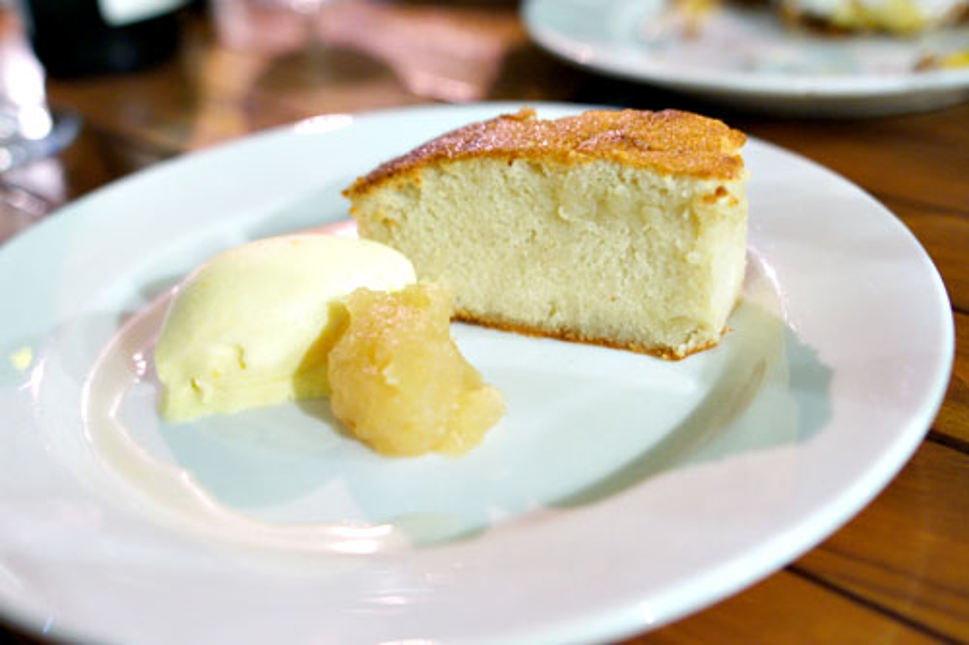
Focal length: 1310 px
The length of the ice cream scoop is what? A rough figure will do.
66 millimeters
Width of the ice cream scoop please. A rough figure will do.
42 millimeters
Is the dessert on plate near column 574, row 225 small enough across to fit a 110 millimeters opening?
Yes
